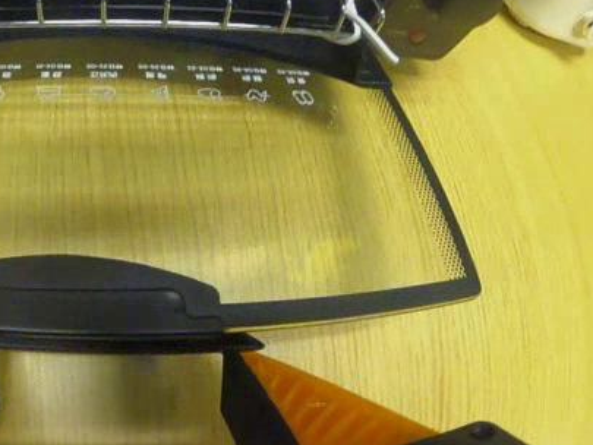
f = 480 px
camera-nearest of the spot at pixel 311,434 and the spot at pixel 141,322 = the spot at pixel 311,434
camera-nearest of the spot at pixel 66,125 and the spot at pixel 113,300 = the spot at pixel 113,300
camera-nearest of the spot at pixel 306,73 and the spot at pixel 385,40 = the spot at pixel 306,73
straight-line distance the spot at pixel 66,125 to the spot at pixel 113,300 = 0.10 meters
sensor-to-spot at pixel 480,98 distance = 0.28 meters
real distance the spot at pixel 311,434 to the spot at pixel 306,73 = 0.15 meters
